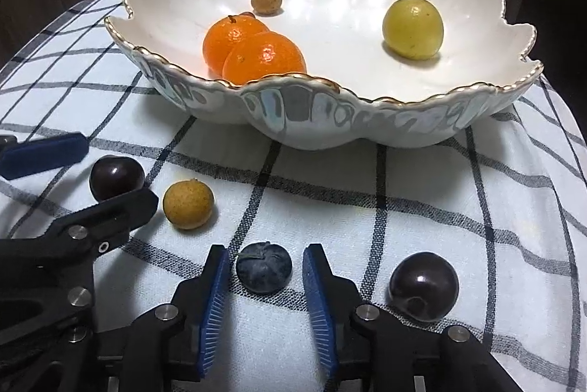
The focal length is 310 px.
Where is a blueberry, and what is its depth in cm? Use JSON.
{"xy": [262, 264], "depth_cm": 11.5}
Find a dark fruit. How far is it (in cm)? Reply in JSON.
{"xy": [422, 289], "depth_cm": 9.6}
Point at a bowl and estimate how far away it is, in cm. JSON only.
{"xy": [433, 109], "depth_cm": 9.4}
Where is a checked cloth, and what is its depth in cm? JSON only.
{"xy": [509, 200], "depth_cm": 13.2}
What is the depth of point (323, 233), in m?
0.14
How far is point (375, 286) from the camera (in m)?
0.12
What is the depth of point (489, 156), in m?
0.15
